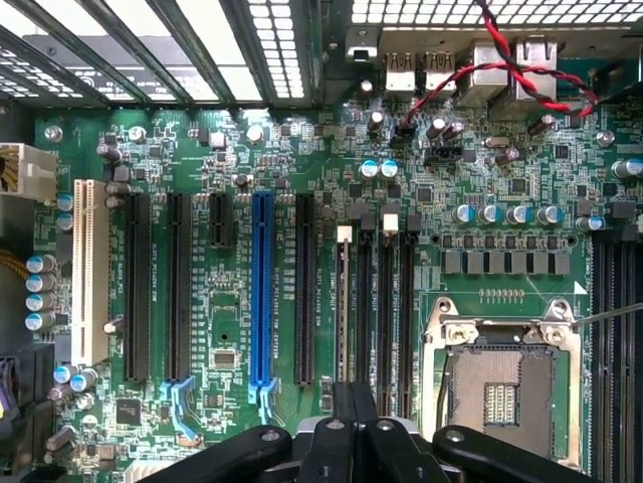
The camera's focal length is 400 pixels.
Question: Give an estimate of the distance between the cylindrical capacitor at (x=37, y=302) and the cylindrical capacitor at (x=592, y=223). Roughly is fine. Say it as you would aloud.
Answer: twenty-six centimetres

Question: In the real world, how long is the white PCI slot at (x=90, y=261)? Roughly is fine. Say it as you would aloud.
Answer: eight centimetres

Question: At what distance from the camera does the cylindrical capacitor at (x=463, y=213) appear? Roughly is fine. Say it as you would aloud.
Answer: eighteen centimetres

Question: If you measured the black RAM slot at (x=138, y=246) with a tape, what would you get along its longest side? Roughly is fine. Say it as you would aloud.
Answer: nine centimetres

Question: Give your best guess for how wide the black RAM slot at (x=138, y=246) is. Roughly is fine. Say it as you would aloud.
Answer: one centimetre

